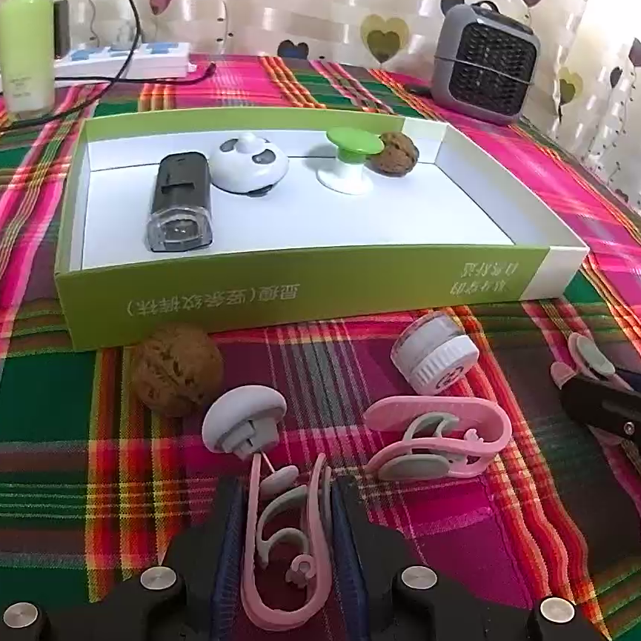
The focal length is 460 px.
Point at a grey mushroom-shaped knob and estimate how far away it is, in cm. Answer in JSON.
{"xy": [244, 421], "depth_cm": 12.5}
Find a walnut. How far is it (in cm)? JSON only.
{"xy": [175, 369], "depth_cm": 12.8}
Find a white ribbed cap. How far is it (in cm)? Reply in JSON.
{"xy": [435, 356], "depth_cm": 14.4}
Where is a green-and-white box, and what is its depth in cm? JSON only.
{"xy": [309, 293], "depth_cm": 16.1}
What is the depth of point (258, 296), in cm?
15.6
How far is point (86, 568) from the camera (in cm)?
10.8
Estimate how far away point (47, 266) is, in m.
0.178
